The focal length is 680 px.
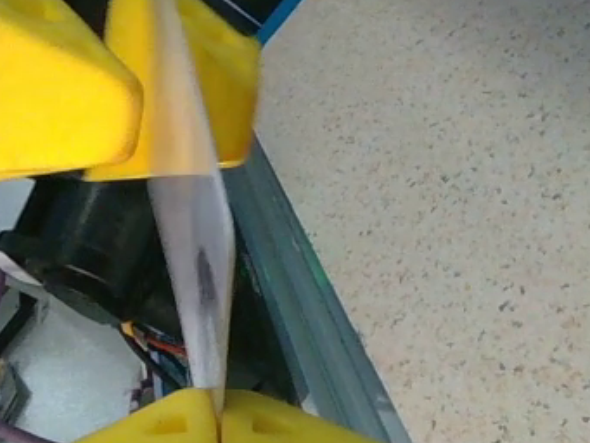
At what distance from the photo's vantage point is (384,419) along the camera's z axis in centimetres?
32.6

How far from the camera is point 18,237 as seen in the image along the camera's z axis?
0.371 metres

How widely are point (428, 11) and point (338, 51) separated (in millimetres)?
89

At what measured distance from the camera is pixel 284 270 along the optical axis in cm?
44.0

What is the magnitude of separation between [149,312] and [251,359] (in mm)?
67

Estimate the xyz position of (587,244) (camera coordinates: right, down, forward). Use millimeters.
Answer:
(117, 9, 291)

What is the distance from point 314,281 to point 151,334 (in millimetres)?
116

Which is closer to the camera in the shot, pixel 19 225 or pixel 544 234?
pixel 544 234

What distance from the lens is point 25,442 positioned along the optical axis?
1.088ft

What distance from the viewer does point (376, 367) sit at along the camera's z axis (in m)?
0.344

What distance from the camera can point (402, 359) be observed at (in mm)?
335

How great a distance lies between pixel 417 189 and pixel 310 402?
12.8 cm

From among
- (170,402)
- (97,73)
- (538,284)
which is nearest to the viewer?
(170,402)

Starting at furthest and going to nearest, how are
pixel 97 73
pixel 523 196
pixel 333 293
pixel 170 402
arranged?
pixel 333 293 > pixel 523 196 > pixel 97 73 > pixel 170 402

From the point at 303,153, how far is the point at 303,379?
0.574ft

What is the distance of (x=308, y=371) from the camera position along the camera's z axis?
0.380 m

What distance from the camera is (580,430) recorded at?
260mm

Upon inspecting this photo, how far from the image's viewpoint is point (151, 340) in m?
0.447

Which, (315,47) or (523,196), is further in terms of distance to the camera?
(315,47)

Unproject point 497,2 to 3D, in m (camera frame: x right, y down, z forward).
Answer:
(0.118, -0.129, 0.406)

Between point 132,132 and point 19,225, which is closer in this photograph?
point 132,132

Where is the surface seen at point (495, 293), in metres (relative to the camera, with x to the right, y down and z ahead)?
(0.087, 0.031, 0.313)

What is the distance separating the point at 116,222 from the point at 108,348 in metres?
0.238
